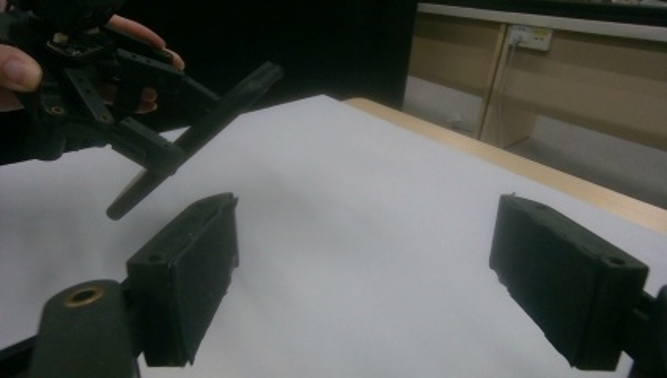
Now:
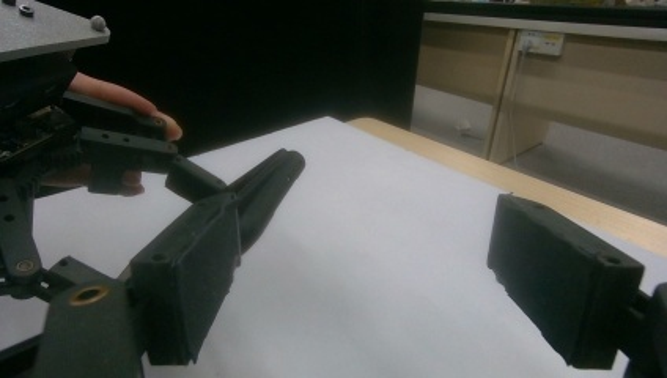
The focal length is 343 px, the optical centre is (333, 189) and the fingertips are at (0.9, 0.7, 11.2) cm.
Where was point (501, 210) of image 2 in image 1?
[458, 104]
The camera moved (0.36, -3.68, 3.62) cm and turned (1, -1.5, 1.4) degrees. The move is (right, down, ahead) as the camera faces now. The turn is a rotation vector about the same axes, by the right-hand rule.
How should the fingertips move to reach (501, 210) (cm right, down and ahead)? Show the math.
Match in image 1: (458, 104)
Lens distortion: small
With the camera's turn undone = (458, 104) rotated by (-1, 1.5, -1.4) degrees = (466, 106)
Parallax in y = 106 - 210 = -104 px
Pixels from centre = 106 - 189 = -83 px
Depth = (focal length * move down - pixels from centre * move ahead) / parallax = (343 * (-3.68) - (-83) * 3.62) / (-104) = (-1262.24 - (-300.46)) / (-104) = -961.78 / (-104) = 9.2 cm
Right of the camera = (x - centre x) * depth / focal length = (501 - 333) * 9.2 / 343 = 4.5 cm
Down from the camera = (y - centre y) * depth / focal length = (210 - 189) * 9.2 / 343 = 0.6 cm
Offset = (right, down, depth) - fingertips = (4.5, 0.6, 9.2) - (0.9, 0.7, 11.2) = (3.6, -0.1, -2.0) cm
Between the fingers? maybe
